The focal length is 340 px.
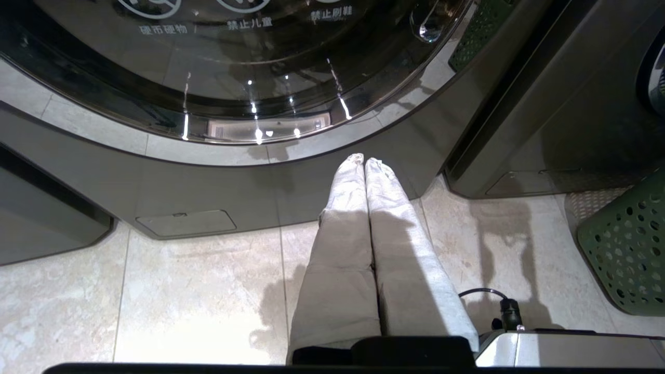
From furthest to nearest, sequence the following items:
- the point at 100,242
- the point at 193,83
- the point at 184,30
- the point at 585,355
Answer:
the point at 100,242 → the point at 585,355 → the point at 193,83 → the point at 184,30

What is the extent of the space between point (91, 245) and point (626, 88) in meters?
1.013

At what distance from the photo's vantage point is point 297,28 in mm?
325

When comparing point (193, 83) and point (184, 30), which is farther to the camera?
point (193, 83)

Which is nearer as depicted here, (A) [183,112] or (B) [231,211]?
(A) [183,112]

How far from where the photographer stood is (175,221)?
0.643m

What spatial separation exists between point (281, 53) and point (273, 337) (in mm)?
547

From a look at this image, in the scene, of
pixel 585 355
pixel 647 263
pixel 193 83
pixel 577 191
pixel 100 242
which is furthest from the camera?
pixel 577 191

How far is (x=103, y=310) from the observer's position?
68.7 cm

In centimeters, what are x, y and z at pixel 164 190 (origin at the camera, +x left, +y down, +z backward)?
(26.4, 0.1, -53.0)

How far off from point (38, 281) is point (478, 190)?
0.971m

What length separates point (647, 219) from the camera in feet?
1.921

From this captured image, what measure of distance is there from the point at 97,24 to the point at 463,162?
0.651m

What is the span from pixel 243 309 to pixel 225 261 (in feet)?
0.367

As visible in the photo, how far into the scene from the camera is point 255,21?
307mm

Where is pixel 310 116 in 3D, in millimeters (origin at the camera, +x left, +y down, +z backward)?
(30, -94, -436)

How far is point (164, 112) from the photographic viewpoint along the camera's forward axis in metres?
0.386

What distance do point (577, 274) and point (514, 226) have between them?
16.1 cm

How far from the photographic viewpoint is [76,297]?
69.7 cm

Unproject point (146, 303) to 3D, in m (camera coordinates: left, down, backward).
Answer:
(0.386, 0.234, -0.696)

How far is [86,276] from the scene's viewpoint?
0.716 metres

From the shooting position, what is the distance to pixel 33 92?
31.9 centimetres

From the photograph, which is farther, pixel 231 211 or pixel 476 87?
pixel 231 211
